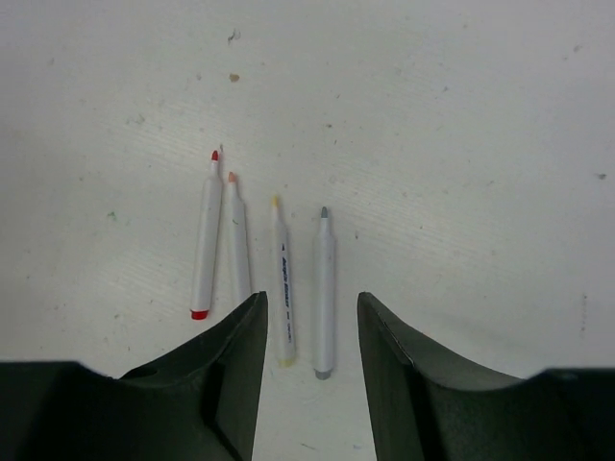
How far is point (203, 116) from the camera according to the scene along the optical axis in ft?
0.820

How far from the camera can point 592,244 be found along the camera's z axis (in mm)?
240

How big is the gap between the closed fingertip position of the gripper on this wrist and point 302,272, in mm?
102

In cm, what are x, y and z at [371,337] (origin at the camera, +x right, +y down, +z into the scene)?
(1.8, 3.3, 12.4)

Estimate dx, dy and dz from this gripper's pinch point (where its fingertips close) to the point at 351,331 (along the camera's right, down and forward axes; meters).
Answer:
(0.025, 0.045, 0.101)

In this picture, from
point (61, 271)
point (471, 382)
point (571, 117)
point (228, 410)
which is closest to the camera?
point (471, 382)

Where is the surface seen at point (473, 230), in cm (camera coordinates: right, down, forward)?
(10.2, -0.4, 24.4)

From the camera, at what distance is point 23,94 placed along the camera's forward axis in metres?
0.256

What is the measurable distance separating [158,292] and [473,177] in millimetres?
223

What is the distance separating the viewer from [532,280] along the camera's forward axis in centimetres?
24.3

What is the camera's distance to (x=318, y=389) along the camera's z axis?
0.831 ft

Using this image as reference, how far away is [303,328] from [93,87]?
0.708 feet

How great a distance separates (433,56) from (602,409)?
252 millimetres

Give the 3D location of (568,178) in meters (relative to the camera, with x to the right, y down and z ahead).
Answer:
(0.162, -0.037, 0.239)

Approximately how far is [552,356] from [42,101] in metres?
0.382

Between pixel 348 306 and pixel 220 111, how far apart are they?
0.506 ft

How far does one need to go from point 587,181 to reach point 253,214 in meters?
0.217

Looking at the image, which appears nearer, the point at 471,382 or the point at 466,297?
the point at 471,382

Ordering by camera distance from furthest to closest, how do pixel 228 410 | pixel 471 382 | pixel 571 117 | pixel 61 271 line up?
1. pixel 61 271
2. pixel 571 117
3. pixel 228 410
4. pixel 471 382

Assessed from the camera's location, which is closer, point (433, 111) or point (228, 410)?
point (228, 410)

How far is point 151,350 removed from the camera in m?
0.259

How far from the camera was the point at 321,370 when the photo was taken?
0.251 metres

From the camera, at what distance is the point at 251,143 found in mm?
249

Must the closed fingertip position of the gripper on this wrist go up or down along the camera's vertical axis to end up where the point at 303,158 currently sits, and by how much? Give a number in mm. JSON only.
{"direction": "up", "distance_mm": 69}

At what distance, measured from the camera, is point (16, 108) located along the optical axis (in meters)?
0.257

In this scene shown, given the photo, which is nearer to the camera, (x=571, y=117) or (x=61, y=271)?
(x=571, y=117)

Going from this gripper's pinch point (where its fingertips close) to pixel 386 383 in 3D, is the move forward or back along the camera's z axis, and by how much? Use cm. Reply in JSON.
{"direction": "back", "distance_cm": 5.2}
